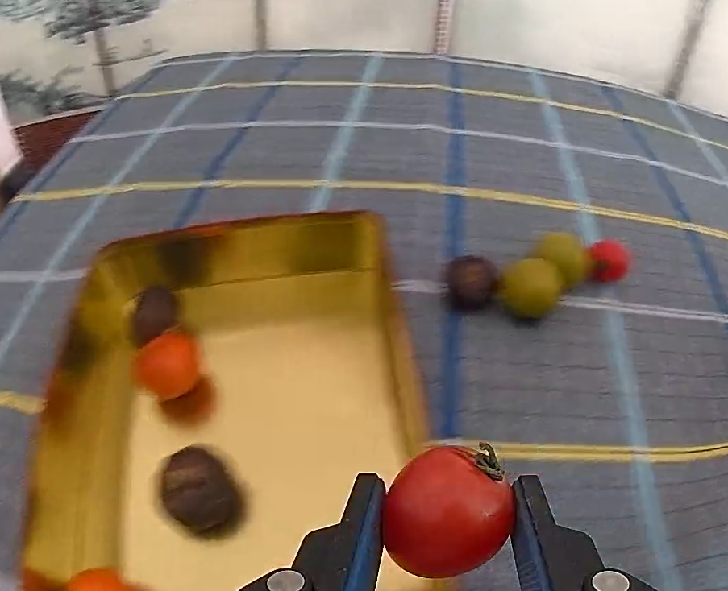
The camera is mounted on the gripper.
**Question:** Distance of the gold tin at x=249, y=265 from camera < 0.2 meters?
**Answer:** no

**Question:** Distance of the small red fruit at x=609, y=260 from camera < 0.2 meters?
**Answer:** no

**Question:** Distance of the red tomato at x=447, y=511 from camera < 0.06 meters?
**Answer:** no

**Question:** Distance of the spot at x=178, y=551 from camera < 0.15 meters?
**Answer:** no

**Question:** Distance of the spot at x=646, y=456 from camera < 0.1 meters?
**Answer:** no

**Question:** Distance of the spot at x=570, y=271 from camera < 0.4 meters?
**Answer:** yes

